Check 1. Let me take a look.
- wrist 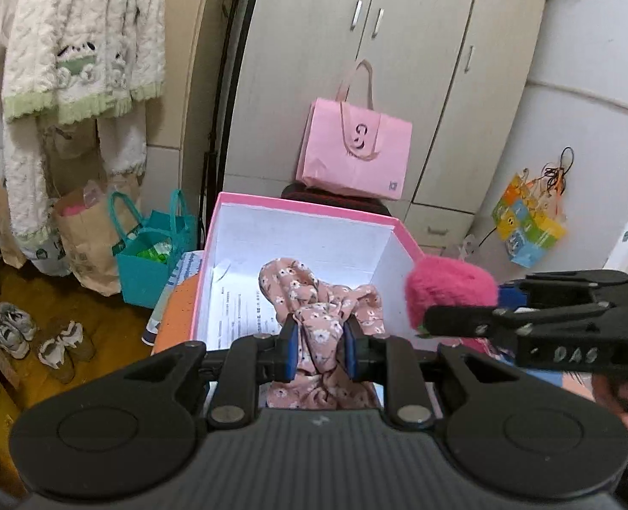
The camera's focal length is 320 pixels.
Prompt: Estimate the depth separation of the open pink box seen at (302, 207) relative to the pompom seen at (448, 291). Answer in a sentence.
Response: The difference in camera distance, the open pink box seen at (302, 207) minus the pompom seen at (448, 291), is 16.3 cm.

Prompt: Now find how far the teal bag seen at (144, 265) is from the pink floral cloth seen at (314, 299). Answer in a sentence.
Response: Between the pink floral cloth seen at (314, 299) and the teal bag seen at (144, 265), the distance is 77.8 cm.

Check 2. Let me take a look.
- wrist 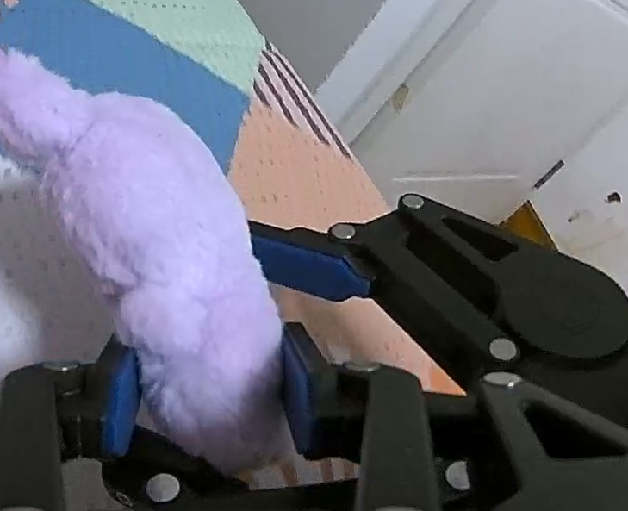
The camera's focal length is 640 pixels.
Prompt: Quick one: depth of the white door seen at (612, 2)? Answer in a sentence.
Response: In this image, the depth of the white door seen at (612, 2) is roughly 97.4 cm.

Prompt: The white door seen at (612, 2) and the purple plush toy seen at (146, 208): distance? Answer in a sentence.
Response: The Euclidean distance from the white door seen at (612, 2) to the purple plush toy seen at (146, 208) measures 109.8 cm.

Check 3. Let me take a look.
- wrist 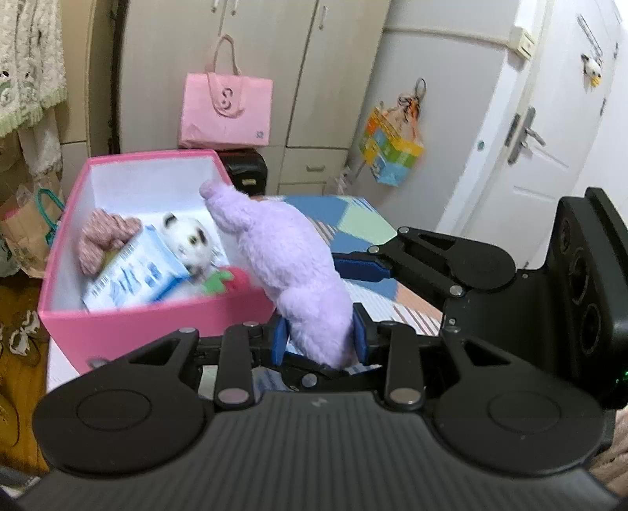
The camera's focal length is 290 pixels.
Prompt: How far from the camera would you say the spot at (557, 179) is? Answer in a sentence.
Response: The spot at (557, 179) has a depth from the camera of 100.7 cm.

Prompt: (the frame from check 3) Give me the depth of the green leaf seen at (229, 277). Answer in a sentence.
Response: The range from the camera to the green leaf seen at (229, 277) is 29.6 cm.

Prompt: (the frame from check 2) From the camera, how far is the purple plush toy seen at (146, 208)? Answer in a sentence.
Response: The distance from the camera to the purple plush toy seen at (146, 208) comes out to 12.9 cm.

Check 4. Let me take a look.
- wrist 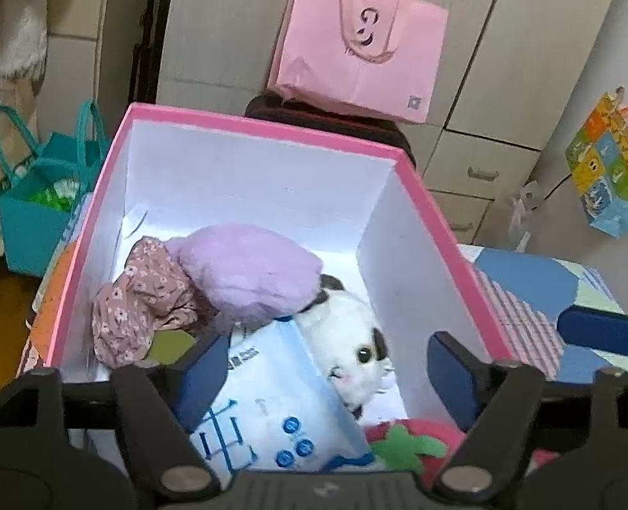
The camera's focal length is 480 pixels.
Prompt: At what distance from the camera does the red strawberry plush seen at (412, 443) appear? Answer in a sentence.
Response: The distance between the lens and the red strawberry plush seen at (412, 443) is 23.2 cm.

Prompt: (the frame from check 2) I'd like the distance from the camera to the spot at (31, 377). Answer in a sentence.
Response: The spot at (31, 377) sits 9.5 cm from the camera.

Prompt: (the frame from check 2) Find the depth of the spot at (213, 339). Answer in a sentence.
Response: Seen from the camera, the spot at (213, 339) lies at a depth of 13.2 cm.

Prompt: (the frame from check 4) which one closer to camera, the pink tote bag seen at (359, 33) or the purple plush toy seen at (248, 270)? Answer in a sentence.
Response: The nearer to the camera, of the pink tote bag seen at (359, 33) and the purple plush toy seen at (248, 270), is the purple plush toy.

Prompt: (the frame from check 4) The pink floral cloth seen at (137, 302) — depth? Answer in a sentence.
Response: The camera sees the pink floral cloth seen at (137, 302) at a depth of 22.5 cm.

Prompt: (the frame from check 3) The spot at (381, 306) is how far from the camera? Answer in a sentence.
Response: Seen from the camera, the spot at (381, 306) lies at a depth of 39.3 cm.

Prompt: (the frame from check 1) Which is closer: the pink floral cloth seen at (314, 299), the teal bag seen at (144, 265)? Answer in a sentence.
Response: Of the pink floral cloth seen at (314, 299) and the teal bag seen at (144, 265), the lower depth value goes to the pink floral cloth.

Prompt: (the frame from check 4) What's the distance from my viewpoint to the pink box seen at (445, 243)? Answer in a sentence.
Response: The pink box seen at (445, 243) has a depth from the camera of 28.5 cm.

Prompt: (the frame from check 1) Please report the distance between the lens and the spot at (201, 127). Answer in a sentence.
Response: The depth of the spot at (201, 127) is 108.7 cm.

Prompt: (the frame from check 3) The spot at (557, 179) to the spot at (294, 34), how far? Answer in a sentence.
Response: The spot at (557, 179) and the spot at (294, 34) are 131.7 cm apart.

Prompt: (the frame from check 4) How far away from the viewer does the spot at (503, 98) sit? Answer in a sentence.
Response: The distance from the camera to the spot at (503, 98) is 110.4 cm.

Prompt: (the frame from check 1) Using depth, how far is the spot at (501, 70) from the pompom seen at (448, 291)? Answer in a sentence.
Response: The distance of the spot at (501, 70) from the pompom seen at (448, 291) is about 117.5 cm.

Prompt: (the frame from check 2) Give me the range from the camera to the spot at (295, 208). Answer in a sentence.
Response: Measured from the camera, the spot at (295, 208) is 29.0 cm away.

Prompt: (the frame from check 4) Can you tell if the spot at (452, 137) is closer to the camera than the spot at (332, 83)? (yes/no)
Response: No.

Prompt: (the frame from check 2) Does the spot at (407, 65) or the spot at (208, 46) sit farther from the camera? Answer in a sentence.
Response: Measured from the camera, the farther of the spot at (407, 65) and the spot at (208, 46) is the spot at (407, 65).

